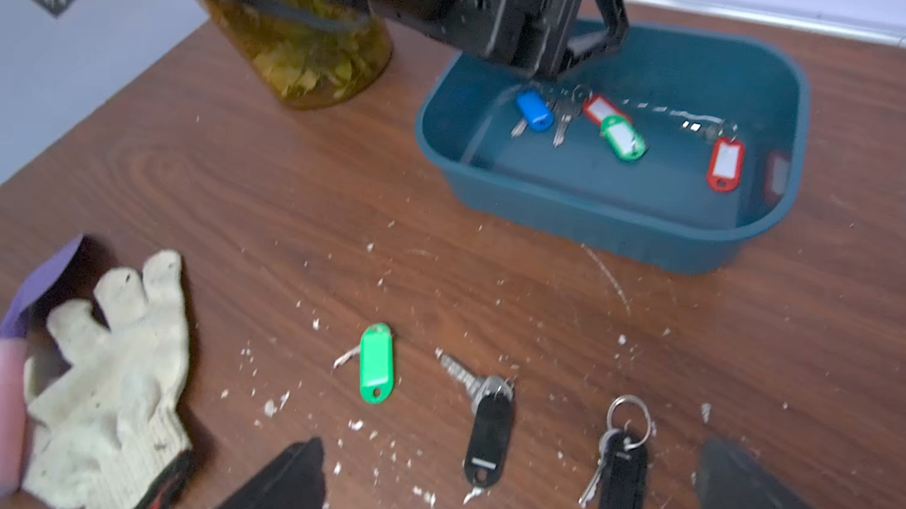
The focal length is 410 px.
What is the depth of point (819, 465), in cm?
21.3
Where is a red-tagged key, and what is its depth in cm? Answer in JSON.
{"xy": [726, 163], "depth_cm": 31.0}
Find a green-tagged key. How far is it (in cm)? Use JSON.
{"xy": [377, 378], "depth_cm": 27.2}
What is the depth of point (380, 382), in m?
0.272
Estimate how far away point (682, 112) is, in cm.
34.6
